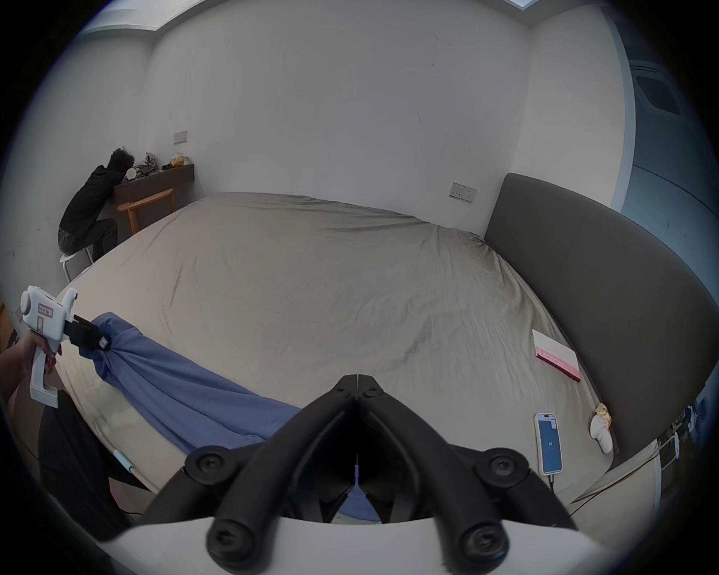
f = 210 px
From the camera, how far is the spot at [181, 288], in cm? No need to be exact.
Roughly 46 cm.

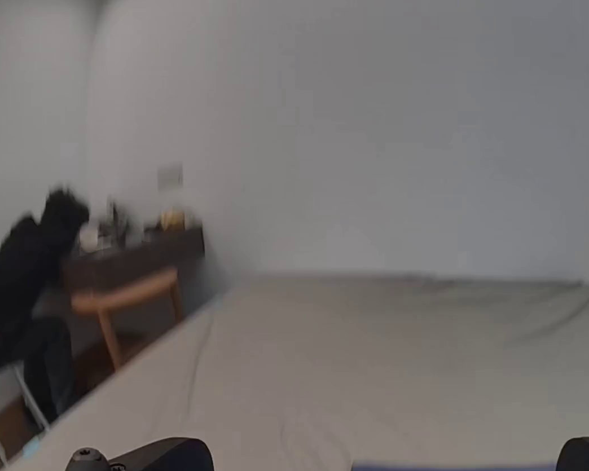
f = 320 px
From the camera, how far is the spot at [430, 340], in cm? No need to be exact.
Roughly 76 cm.

